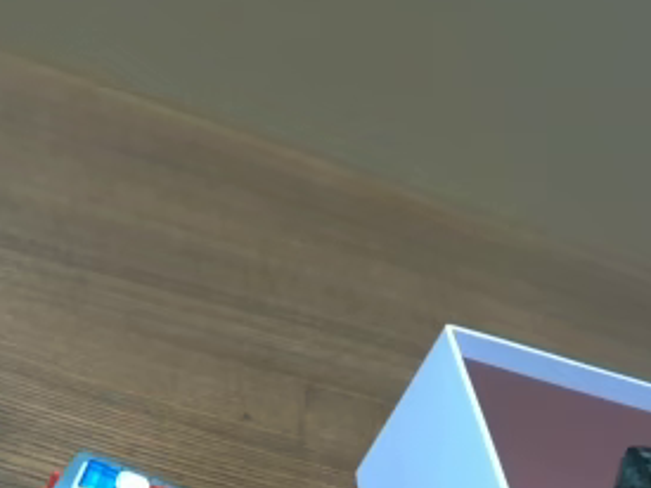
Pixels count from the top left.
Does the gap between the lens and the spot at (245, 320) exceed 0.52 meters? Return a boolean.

false

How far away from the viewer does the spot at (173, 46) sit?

58.1 centimeters

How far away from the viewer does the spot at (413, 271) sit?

53.2 centimeters

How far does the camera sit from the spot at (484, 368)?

32.3 centimeters

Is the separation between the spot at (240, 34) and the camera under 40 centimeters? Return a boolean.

false

